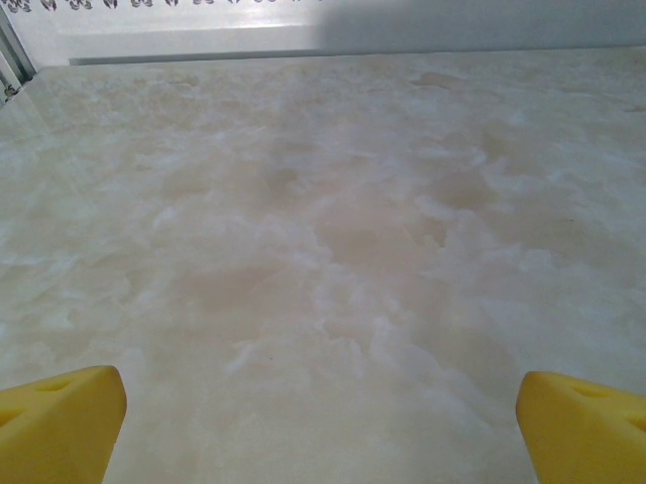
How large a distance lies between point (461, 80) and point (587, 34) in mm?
185

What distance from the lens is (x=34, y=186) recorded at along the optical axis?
258mm

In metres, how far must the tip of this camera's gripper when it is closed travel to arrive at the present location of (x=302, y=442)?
0.07

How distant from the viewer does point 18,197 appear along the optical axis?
25.1cm

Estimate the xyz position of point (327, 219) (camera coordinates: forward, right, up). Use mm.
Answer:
(227, 6, 15)

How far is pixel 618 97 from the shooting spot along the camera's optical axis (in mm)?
310

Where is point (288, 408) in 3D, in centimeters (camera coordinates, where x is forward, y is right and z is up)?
(15.6, -1.1, -6.5)

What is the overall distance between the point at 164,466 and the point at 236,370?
0.04 m

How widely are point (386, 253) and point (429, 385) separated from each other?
7.2 centimetres

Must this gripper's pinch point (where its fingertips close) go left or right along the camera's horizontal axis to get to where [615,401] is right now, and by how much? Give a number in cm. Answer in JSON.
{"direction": "right", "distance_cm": 5.6}

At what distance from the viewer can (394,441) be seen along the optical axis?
0.482ft

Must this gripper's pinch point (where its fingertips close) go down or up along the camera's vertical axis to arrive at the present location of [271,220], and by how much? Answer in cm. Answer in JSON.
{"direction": "up", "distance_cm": 4.9}

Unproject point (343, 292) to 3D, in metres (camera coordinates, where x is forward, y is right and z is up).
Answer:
(0.193, 0.013, -0.023)

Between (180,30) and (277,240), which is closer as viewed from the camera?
(277,240)

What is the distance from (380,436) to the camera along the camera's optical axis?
0.486 feet

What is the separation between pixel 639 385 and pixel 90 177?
31.5 cm

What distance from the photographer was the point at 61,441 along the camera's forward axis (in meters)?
0.07

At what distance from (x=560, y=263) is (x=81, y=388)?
8.30 inches

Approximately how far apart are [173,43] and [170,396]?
1.231 feet

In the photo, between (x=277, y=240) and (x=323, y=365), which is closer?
(x=323, y=365)

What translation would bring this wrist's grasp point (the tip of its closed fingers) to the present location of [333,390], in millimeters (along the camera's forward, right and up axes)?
(67, 6, -25)

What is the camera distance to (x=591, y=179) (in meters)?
0.24

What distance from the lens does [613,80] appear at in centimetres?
32.8

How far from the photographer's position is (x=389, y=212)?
229 mm

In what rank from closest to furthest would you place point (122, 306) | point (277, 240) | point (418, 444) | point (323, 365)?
point (418, 444) → point (323, 365) → point (122, 306) → point (277, 240)

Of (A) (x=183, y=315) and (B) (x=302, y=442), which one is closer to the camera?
(B) (x=302, y=442)

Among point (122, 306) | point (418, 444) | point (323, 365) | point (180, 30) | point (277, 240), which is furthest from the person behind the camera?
point (180, 30)
